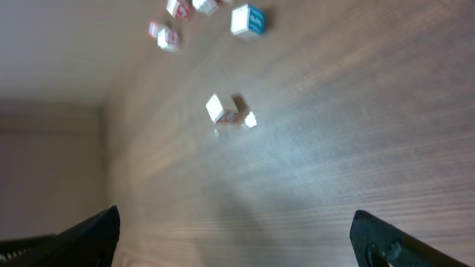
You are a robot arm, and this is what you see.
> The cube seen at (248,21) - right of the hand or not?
Yes.
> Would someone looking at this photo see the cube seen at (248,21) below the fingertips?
No.
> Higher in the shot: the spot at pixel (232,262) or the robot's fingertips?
The robot's fingertips are higher in the shot.
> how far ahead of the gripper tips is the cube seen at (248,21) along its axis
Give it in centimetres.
The cube seen at (248,21) is 26.4 cm ahead.
